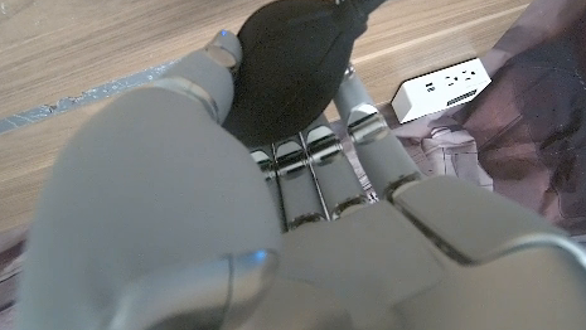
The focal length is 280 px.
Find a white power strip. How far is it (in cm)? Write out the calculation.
Position in the image: (430, 93)
Edges: (434, 72), (446, 108)
Apparent size = sqrt((446 - 434)**2 + (108 - 72)**2) = 38 px
Real size ~ 6.7 cm
Depth = focal length * real size / apparent size = 280 * 6.7 / 38 = 49.4 cm
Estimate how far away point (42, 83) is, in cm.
26.2
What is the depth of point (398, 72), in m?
0.444
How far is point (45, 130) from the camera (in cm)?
32.1
